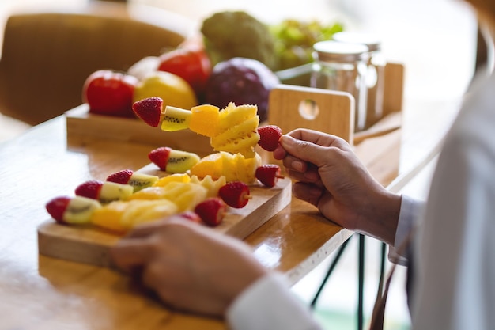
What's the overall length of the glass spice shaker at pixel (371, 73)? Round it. approximately 13cm
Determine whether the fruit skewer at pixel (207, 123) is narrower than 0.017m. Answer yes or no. no
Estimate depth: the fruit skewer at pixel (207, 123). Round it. approximately 141cm
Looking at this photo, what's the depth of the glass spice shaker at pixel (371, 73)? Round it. approximately 179cm
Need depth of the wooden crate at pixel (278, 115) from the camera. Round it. approximately 161cm
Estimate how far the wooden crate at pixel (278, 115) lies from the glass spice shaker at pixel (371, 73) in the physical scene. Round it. approximately 24cm
